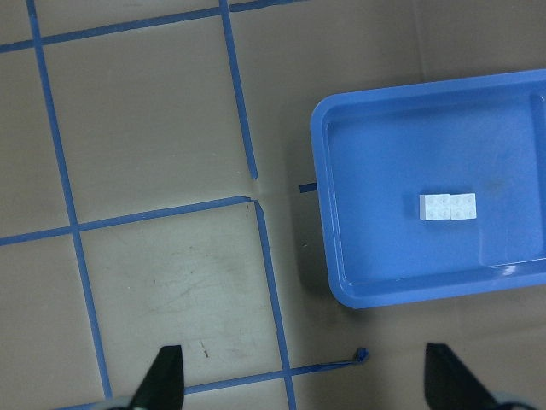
1. How big is the sideways gap from the hand to the blue tray at x=389, y=145, and which way, in cm? Answer in JSON. Positive means right.
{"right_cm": 13.2}
2. How far to go forward till I'm level with the blue tray at x=389, y=145, in cm? Answer in JSON.
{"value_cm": 36.5}
3. Which vertical way does the arm shift, in its camera's picture, to aim straight at the blue tray at x=389, y=145? Answer in JSON.
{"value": "up"}
